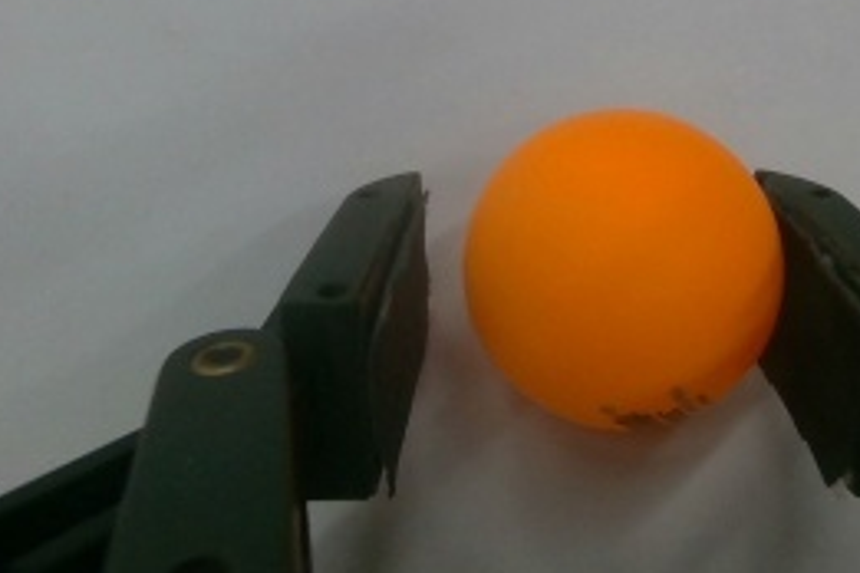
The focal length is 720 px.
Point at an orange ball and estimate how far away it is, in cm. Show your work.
Location: (621, 251)
Edge pixels: (511, 157), (735, 380)
Size in the image = √((735 − 511)² + (380 − 157)²) = 316 px
Physical size ≈ 3.3 cm
Depth = focal length × physical size / size in the image = 720 × 3.3 / 316 = 7.5 cm
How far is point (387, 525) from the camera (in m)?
0.094
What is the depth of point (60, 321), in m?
0.103
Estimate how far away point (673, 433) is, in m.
0.103
